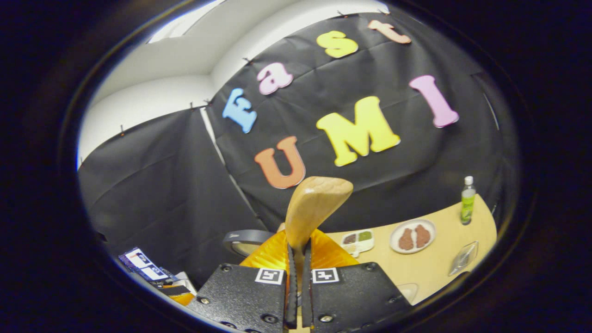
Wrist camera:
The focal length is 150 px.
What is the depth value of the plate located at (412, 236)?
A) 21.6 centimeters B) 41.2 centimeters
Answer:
B
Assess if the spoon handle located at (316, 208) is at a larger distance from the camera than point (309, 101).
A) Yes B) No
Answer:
B
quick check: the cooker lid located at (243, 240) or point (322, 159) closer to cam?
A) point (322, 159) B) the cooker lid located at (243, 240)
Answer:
B
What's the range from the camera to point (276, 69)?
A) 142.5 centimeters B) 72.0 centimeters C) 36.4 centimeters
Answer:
B
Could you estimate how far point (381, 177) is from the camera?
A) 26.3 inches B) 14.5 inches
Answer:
A
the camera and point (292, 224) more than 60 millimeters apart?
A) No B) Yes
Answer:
B
